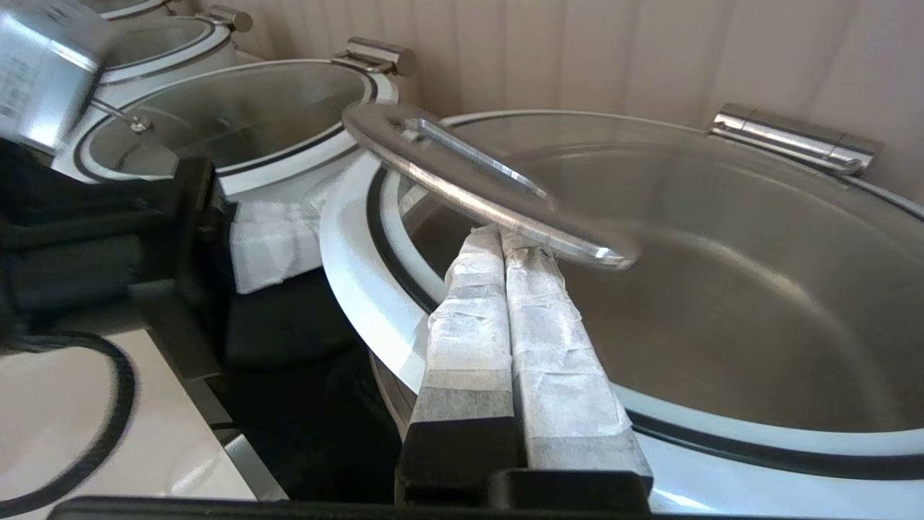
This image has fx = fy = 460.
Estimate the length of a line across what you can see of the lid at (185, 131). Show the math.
Actual span: about 28.8 cm
Edge pixels: (76, 159), (373, 85)
Apparent span = sqrt((373 - 76)^2 + (159 - 85)^2) = 306 px
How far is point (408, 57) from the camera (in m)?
0.561
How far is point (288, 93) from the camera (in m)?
0.561
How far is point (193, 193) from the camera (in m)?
0.201
